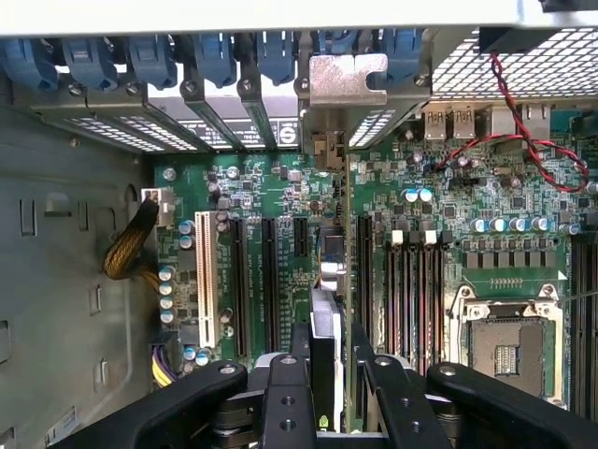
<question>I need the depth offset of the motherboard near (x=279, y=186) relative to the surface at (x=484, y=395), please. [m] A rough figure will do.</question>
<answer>The motherboard near (x=279, y=186) sits deeper in the scene than the surface at (x=484, y=395), by 0.15 metres.</answer>
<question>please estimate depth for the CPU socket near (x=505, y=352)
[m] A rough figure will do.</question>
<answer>The CPU socket near (x=505, y=352) appears at a camera distance of 0.24 metres.</answer>
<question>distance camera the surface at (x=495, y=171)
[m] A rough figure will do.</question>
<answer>Seen from the camera, the surface at (x=495, y=171) lies at a depth of 0.24 metres.</answer>
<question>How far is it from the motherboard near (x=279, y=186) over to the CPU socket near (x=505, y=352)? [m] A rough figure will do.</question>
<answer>The actual distance between the motherboard near (x=279, y=186) and the CPU socket near (x=505, y=352) is close to 0.19 metres.</answer>
